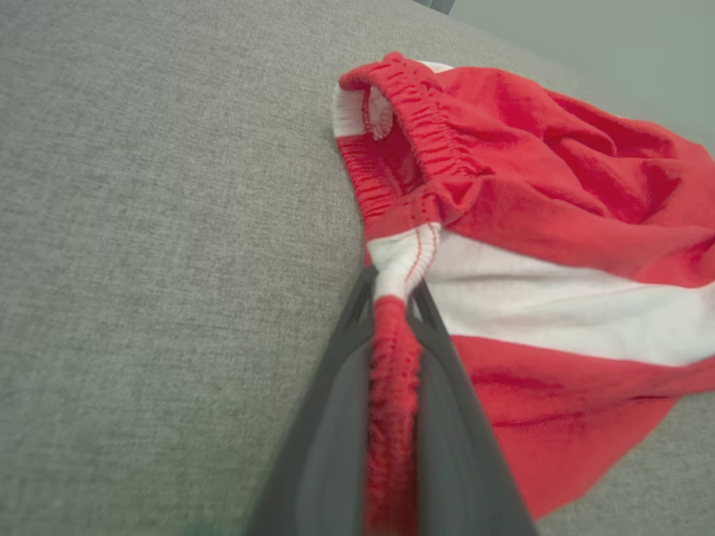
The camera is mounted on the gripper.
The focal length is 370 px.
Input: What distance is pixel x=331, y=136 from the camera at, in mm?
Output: 153 mm
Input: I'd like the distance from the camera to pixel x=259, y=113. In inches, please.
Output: 5.8 in
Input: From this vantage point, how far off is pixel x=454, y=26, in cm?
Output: 27.7 cm
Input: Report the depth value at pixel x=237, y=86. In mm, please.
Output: 152 mm
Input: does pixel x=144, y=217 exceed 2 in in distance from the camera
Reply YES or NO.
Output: YES
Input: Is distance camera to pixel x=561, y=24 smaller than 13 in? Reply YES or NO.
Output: NO
